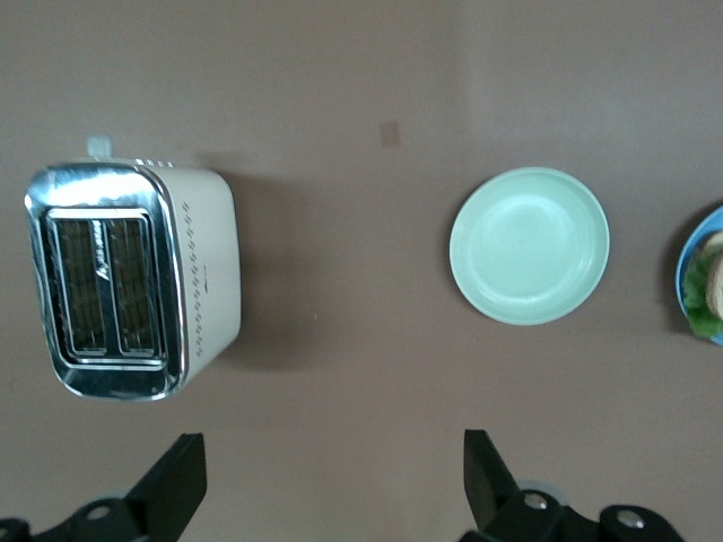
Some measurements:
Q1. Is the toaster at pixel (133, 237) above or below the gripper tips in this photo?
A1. above

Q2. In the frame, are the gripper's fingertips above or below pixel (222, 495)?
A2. above

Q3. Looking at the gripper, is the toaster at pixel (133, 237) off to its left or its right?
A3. left

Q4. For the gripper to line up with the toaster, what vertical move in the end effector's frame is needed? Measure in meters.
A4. 0.076 metres up

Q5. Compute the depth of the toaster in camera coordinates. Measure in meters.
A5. roughly 0.434 metres

